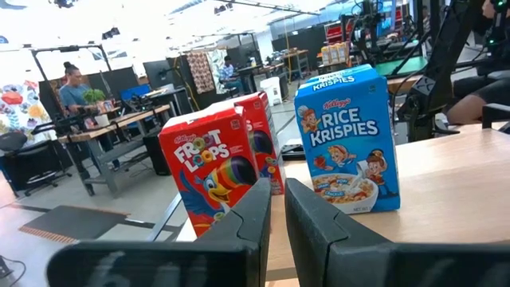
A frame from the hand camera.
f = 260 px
If the blue box located at (347, 136) were pushed directly toward the centre of the photo, which way would it move in the image, left or right?
Left

To retreat from the blue box located at (347, 136), should a gripper at the image's centre head left or right in the picture?
Left

